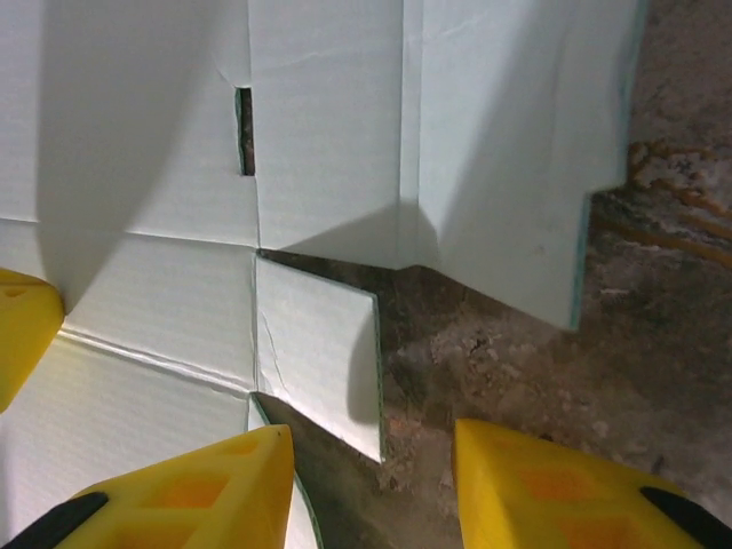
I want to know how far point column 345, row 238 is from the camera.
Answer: 4.0 in
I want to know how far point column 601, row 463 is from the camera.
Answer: 2.8 in
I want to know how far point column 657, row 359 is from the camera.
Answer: 3.0 in
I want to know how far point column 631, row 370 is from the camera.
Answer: 3.1 in
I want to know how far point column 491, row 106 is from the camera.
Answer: 3.1 in
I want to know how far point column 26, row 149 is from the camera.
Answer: 6.1 in
